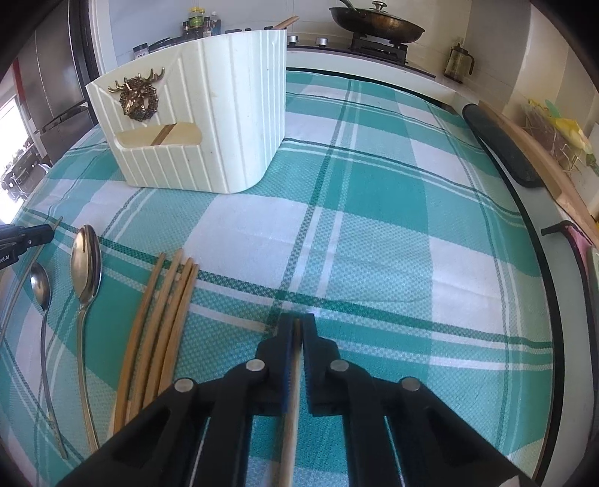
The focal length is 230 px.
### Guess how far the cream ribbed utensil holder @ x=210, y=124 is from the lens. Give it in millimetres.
121 millimetres.

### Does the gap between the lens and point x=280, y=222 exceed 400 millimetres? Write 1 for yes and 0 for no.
0

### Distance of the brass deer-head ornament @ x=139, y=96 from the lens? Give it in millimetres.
98 millimetres.

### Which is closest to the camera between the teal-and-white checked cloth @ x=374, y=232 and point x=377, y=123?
The teal-and-white checked cloth @ x=374, y=232.

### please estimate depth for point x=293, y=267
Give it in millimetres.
144 millimetres.

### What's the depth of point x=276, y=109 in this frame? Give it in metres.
0.170 metres.

